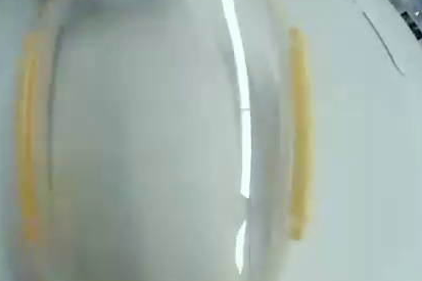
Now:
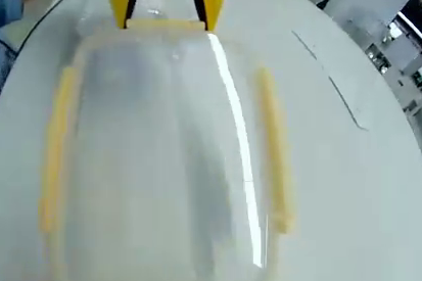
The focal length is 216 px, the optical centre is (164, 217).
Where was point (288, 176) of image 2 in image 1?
[318, 84]
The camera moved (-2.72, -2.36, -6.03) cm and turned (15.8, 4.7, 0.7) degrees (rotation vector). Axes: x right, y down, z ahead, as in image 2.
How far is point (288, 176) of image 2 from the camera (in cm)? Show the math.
Match in image 1: (318, 84)
Lens distortion: too large to triangulate
Estimated depth ≈ 20.0 cm
